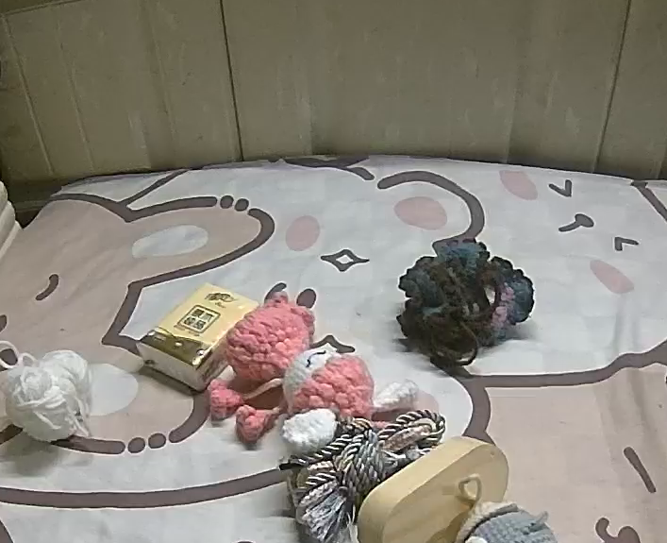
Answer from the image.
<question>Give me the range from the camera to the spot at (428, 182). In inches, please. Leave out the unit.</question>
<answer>25.6</answer>
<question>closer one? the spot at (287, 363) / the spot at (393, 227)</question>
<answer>spot at (287, 363)</answer>
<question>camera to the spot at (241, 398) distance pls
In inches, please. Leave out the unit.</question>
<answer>17.6</answer>
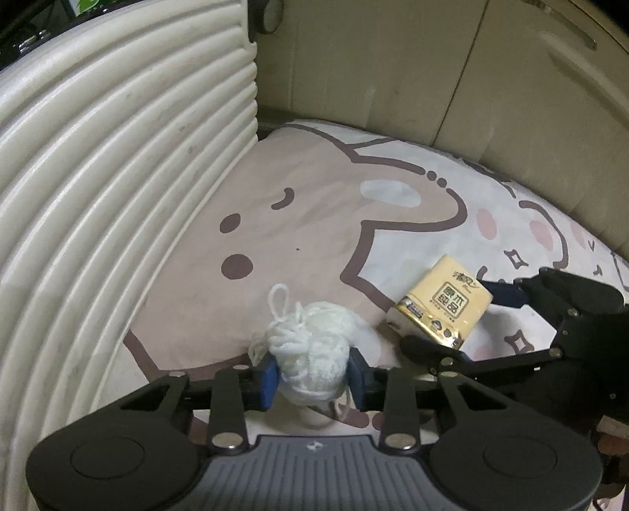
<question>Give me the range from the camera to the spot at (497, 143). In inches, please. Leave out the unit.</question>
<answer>11.7</answer>
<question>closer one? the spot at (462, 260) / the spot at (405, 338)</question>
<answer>spot at (405, 338)</answer>
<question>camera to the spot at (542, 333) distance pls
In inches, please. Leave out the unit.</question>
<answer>8.6</answer>
